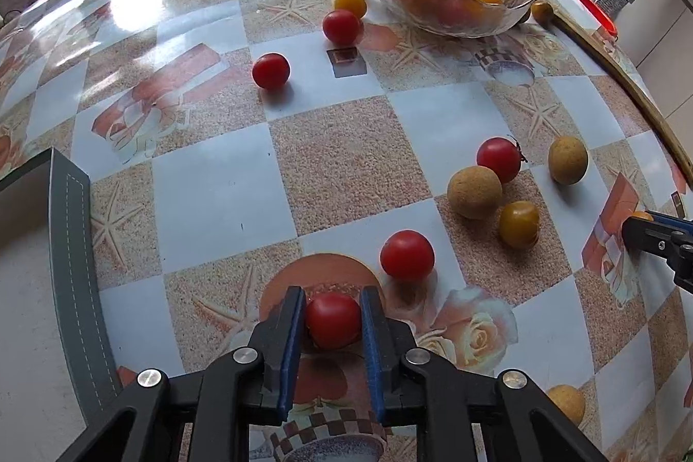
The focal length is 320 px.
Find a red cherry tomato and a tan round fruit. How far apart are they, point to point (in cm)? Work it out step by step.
Red cherry tomato: pixel (407, 256), depth ≈ 12.0 cm
Tan round fruit: pixel (473, 191), depth ≈ 12.7 cm
Gap across the image ≈ 4.1 cm
Depth gap = 12.7 - 12.0 = 0.7 cm
Distance = sqrt(gap across the image^2 + depth gap^2) = sqrt(4.1^2 + 0.7^2) = 4.2 cm
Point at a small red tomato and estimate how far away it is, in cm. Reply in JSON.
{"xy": [271, 70], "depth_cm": 15.1}
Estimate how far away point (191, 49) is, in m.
0.175
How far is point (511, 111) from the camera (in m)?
0.165
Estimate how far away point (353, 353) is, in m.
0.122
